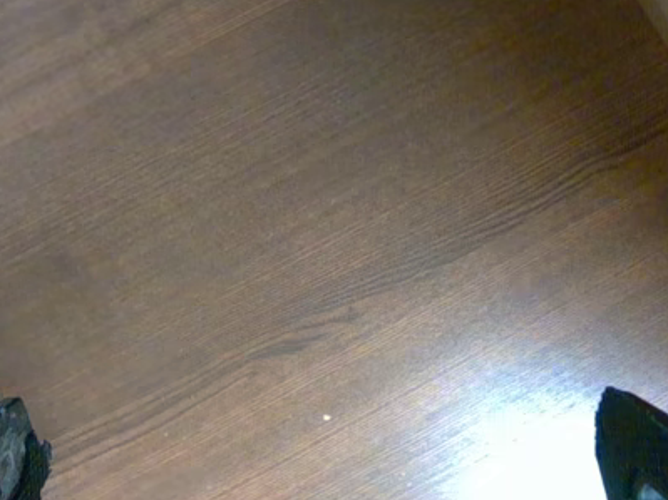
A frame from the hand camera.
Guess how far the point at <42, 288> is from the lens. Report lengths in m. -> 0.436 metres
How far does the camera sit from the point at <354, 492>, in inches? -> 17.7 inches
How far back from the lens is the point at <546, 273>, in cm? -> 48.3 centimetres
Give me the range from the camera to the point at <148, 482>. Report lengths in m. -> 0.432 metres
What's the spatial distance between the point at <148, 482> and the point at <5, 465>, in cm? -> 39.6 centimetres
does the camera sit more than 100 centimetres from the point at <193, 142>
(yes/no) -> No
